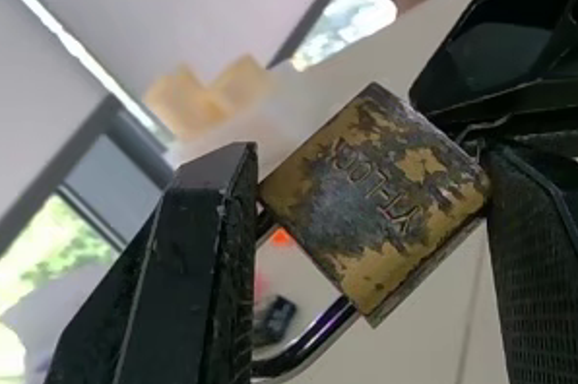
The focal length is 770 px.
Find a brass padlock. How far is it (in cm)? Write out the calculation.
Location: (377, 194)
Opposite edges: (314, 134), (439, 259)
Span in the image = sqrt((439 - 314)**2 + (259 - 134)**2) = 177 px
Actual span ~ 2.4 cm
Depth = focal length * actual span / span in the image = 770 * 2.4 / 177 = 10.4 cm
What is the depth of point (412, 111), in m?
0.107
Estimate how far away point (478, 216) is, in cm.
10.2
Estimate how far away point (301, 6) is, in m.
1.236
